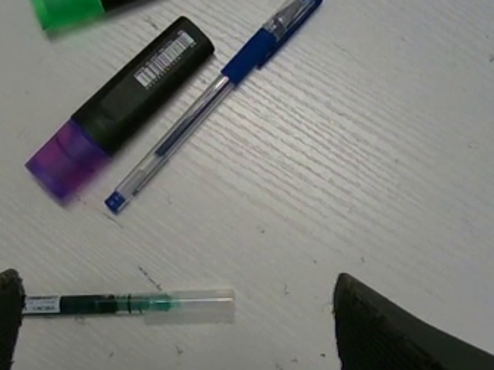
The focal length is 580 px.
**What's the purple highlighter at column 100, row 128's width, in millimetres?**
26 mm

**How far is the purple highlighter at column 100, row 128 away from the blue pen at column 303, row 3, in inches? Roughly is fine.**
4 in

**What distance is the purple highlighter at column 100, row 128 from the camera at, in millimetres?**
268 mm

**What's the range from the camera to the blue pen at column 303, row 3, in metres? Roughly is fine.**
0.27 m

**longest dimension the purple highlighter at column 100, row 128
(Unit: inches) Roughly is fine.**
4 in

